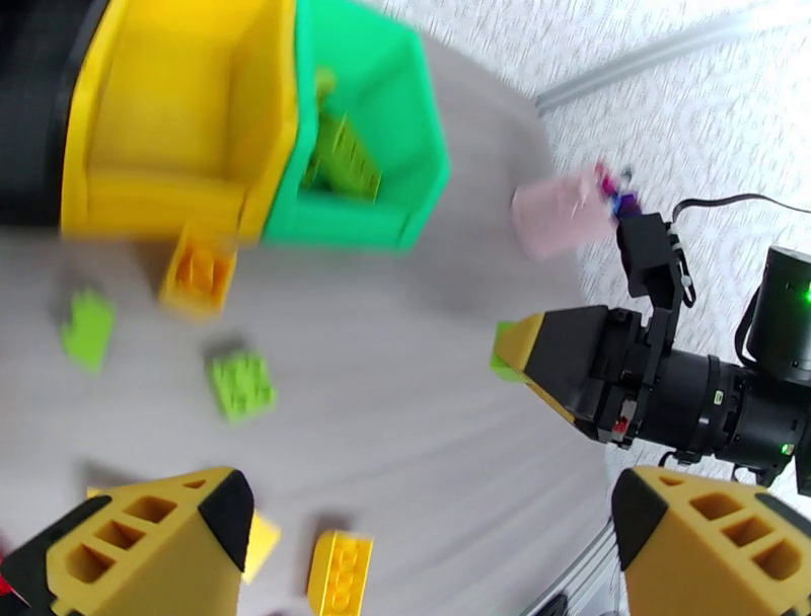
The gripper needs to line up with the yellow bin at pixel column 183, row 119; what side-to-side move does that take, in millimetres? 154 to the left
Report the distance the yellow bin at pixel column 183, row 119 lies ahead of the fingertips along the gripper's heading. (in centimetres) 20
